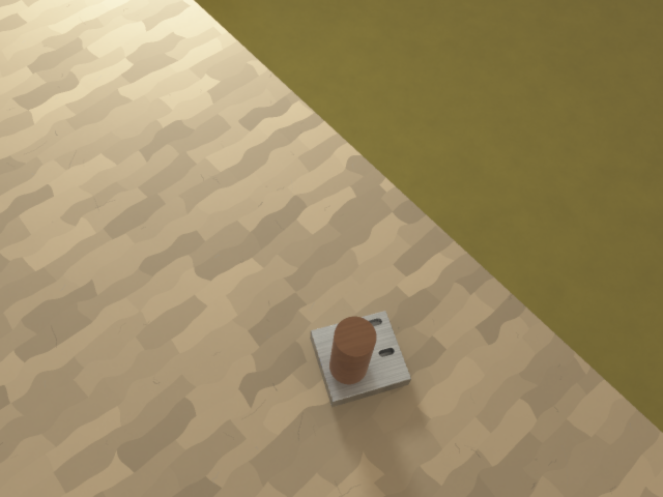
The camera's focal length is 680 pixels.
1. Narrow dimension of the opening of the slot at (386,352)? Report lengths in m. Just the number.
0.006
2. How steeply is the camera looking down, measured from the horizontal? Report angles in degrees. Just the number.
61
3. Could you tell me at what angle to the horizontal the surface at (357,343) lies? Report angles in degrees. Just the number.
0
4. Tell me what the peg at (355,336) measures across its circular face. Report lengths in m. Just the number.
0.033
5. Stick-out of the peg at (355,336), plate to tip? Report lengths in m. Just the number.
0.068
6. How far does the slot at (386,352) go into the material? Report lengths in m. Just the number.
0.011
